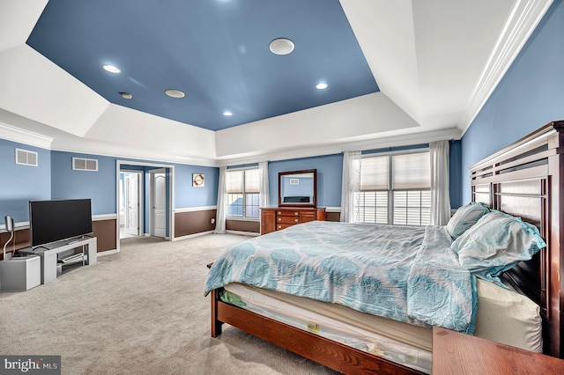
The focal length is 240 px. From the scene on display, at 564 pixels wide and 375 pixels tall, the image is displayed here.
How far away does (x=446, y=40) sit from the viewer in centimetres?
170

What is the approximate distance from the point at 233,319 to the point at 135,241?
5831mm

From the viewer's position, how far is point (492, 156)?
2.04m

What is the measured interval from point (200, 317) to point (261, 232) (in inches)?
149

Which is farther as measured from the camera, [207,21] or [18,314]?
[18,314]

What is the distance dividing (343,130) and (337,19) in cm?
260

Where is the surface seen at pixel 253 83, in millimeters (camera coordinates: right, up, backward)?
(-422, 1537, -3496)

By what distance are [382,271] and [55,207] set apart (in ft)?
16.5

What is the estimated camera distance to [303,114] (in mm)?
4848

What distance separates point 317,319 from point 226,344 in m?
0.94

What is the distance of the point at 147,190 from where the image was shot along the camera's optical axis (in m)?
7.61

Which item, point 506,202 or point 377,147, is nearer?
point 506,202

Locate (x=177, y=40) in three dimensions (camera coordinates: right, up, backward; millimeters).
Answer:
(-1102, 1548, -2506)

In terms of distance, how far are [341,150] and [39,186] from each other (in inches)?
231

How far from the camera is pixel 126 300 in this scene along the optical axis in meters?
2.97

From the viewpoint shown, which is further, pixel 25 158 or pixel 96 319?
pixel 25 158

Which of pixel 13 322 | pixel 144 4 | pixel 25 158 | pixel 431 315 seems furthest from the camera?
pixel 25 158

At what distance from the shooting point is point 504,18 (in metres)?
1.48

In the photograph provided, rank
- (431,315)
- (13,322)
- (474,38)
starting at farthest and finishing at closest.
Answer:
(13,322) > (474,38) > (431,315)

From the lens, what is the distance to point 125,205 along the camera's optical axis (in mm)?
8258

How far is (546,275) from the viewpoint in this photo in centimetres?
106

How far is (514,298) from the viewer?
1.17m

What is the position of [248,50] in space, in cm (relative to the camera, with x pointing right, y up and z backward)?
(-37, 154, -267)
